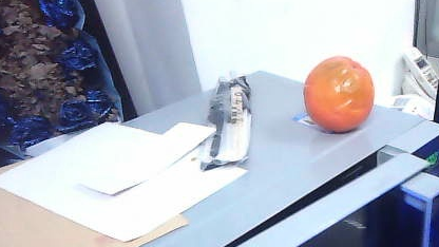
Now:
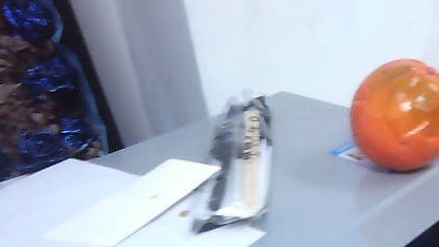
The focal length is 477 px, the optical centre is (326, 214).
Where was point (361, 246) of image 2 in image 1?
[306, 177]
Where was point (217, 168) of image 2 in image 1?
[214, 129]
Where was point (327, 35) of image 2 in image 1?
[298, 19]
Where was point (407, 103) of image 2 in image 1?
[338, 87]
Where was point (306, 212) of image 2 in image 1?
[274, 158]
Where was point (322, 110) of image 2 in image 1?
[289, 86]
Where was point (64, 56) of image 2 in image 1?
[87, 41]
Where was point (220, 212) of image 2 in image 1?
[217, 158]
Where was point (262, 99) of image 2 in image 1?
[244, 78]
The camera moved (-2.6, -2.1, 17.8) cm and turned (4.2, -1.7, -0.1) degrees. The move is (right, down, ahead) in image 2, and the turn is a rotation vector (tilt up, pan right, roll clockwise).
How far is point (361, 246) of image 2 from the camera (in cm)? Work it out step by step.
Match in image 1: (306, 177)
Lens distortion: small
Without the rotation = (306, 177) rotated by (-4.2, 1.7, 0.1) degrees = (320, 212)
Disparity in x = 320 - 361 = -41 px
Pixels from centre = 320 - 326 = -6 px
Depth = (focal length · move right - pixels from centre · move ahead) / disparity = (477 · (-2.6) - (-6) · 17.8) / (-41) = (-1240.2 - (-106.8)) / (-41) = -1133.4 / (-41) = 27.6 cm
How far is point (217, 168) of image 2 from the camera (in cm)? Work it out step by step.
Match in image 1: (214, 129)
Lens distortion: small
Without the rotation = (214, 129) rotated by (-4.2, 1.7, 0.1) degrees = (230, 165)
Disparity in x = 230 - 217 = 13 px
Pixels from centre = 230 - 326 = -96 px
Depth = (focal length · move right - pixels from centre · move ahead) / disparity = (477 · (-2.6) - (-96) · 17.8) / 13 = (-1240.2 - (-1708.8)) / 13 = 468.6 / 13 = 36.0 cm
